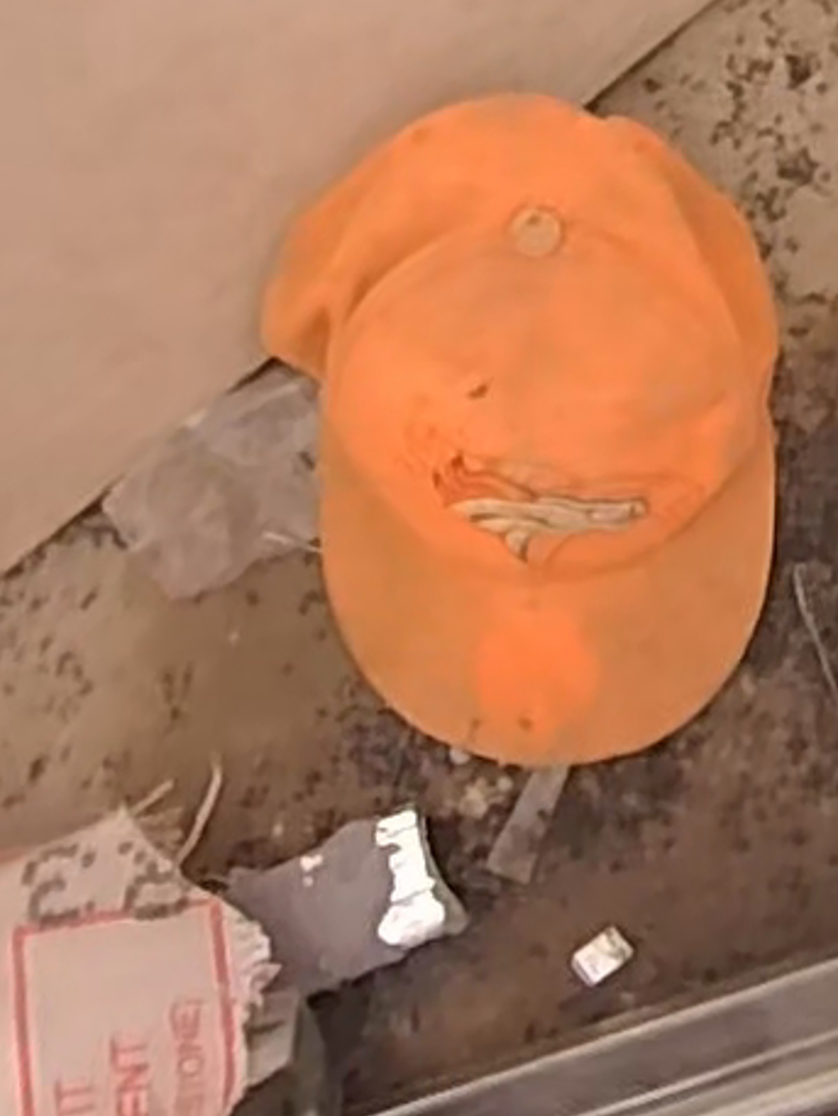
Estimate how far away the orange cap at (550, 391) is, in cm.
56.0
